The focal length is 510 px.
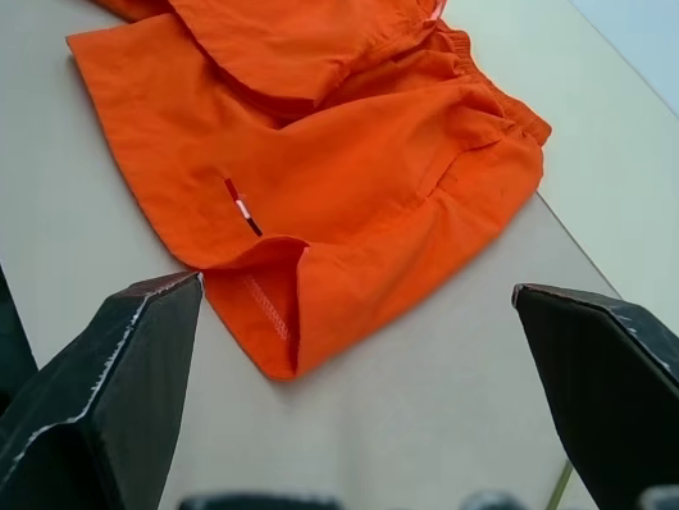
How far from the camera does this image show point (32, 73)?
0.276 meters

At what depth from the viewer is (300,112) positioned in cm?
31.2

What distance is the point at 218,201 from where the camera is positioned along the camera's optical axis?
272 mm

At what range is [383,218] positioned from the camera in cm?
31.0

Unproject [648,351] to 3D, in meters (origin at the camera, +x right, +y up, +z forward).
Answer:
(0.040, -0.013, 0.066)

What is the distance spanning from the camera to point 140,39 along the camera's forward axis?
296 mm

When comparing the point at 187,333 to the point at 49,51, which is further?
the point at 49,51

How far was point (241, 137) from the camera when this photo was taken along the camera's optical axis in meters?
0.293

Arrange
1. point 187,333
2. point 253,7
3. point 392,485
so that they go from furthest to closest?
point 253,7 → point 392,485 → point 187,333

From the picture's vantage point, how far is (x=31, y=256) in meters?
0.221

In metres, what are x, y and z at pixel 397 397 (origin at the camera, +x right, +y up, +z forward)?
(0.031, -0.075, 0.267)

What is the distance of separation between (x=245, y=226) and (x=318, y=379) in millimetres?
89

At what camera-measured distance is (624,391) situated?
0.226ft

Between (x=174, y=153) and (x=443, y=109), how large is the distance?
0.191 metres

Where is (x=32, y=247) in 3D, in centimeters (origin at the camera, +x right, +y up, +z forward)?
(-13.9, 0.3, 22.3)

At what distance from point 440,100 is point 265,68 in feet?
0.410

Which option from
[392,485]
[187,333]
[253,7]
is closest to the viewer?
[187,333]

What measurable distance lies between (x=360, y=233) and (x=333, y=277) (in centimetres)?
4.7

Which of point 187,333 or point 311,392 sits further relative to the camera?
point 311,392

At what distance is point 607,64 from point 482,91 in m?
0.290

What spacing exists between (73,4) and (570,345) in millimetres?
361

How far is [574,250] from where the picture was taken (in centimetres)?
41.6
